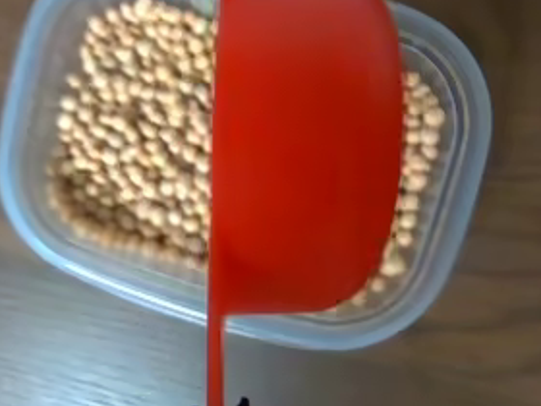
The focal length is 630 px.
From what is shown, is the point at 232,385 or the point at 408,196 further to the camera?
the point at 232,385

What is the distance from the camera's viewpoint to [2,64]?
0.284 m

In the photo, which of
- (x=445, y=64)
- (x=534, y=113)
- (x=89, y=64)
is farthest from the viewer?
(x=534, y=113)

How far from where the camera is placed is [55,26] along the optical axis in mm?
215

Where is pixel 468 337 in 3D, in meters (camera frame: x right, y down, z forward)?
(0.086, 0.059, 0.282)

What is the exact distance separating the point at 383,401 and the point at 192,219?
12.6cm

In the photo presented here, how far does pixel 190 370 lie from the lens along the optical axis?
0.288 metres

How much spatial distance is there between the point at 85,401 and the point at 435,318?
16.8 cm

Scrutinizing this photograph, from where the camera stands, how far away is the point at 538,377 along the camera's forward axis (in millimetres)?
281

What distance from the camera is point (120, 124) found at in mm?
235

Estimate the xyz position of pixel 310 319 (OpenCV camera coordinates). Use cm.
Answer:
(1.4, 4.2, 22.3)

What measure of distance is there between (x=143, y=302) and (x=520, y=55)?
186mm

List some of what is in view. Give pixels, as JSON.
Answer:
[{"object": "red scoop", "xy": [308, 128]}]

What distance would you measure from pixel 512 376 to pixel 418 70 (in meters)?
0.149

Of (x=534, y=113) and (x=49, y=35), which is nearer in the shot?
(x=49, y=35)

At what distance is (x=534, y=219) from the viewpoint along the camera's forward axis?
27.9cm

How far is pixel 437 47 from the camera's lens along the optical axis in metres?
0.208

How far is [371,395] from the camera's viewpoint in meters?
0.285
